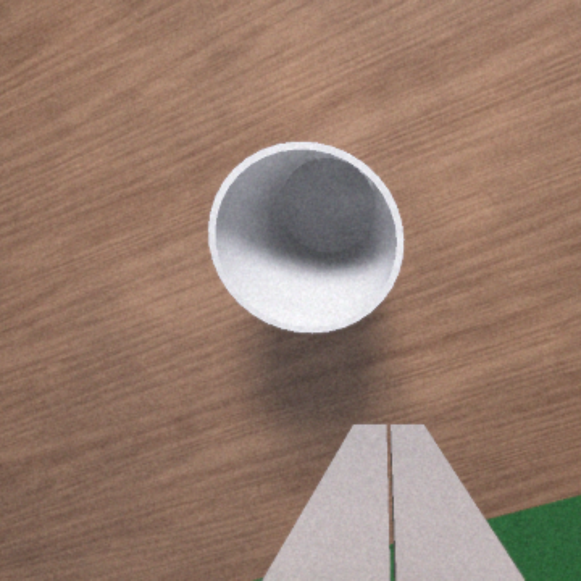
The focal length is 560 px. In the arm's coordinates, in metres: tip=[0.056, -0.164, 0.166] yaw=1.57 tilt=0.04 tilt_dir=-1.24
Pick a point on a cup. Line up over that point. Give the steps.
Cup: pixel (305, 238)
Spot straight below the gripper: (397, 234)
Offset right in the image ≈ -0.054 m
Offset up in the image ≈ -0.001 m
Image right, in the arm's axes = (cos(yaw), sin(yaw)) = (cos(1.57), sin(1.57)) = (0.001, 1.000)
Image up, in the arm's axes = (-sin(yaw), cos(yaw)) = (-1.000, 0.001)
Move = offset right · image right + offset up · image up = -0.054 · (0.001, 1.000) + (-0.001) · (-1.000, 0.001) = (0.001, -0.054) m
Goal = tip + move = (0.056, -0.164) + (0.001, -0.054) = (0.057, -0.218) m
Length of the move = √(0.001² + (-0.054)²) = 0.054 m
Lined up before moving (within 0.02 m)? 0.054 ≥ 0.02, so no
